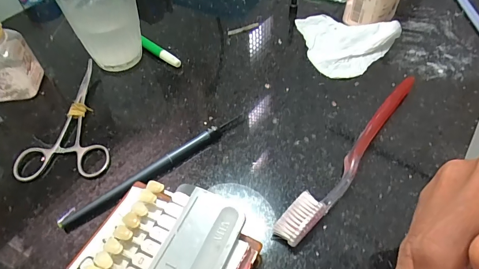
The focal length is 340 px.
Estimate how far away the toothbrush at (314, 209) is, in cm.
25.4
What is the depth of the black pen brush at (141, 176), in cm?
25.2
